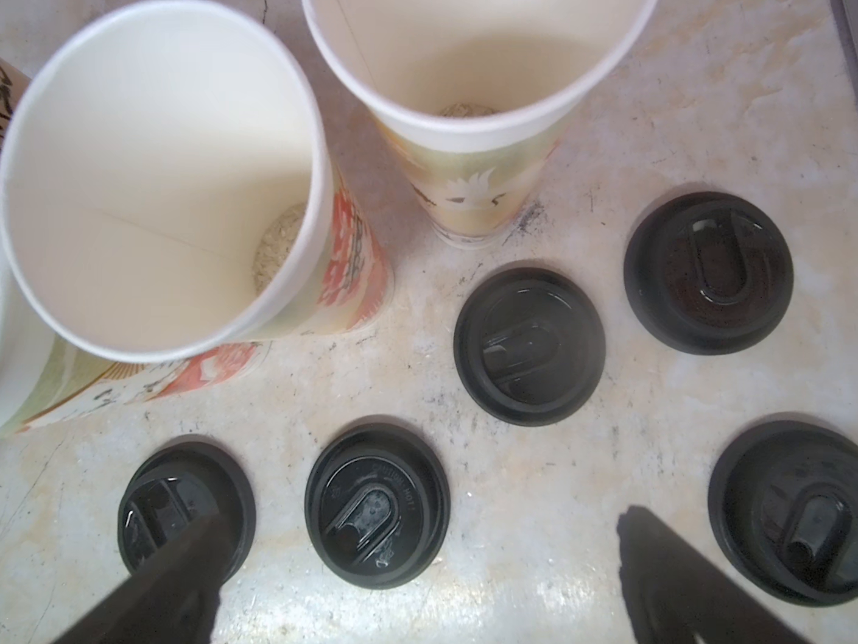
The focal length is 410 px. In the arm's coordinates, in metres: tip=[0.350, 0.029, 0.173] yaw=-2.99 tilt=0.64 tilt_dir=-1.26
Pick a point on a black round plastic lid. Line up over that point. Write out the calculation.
Black round plastic lid: at (375, 494)
Spot straight below the gripper: (449, 447)
Offset right in the image: about -0.043 m
Offset up in the image: about -0.025 m
Image right, in the arm's axes = (cos(yaw), sin(yaw)) = (cos(-2.99), sin(-2.99)) = (-0.989, -0.151)
Image up, in the arm's axes = (-sin(yaw), cos(yaw)) = (0.151, -0.989)
Move = offset right * image right + offset up * image up = -0.043 * (-0.989, -0.151) + (-0.025) * (0.151, -0.989) = (0.039, 0.031) m
Target = tip + move = (0.350, 0.029) + (0.039, 0.031) = (0.389, 0.060) m
Distance to move = sqrt(0.039^2 + 0.031^2) = 0.050 m
Lined up before moving (within 0.02 m)? 0.050 >= 0.02, so no
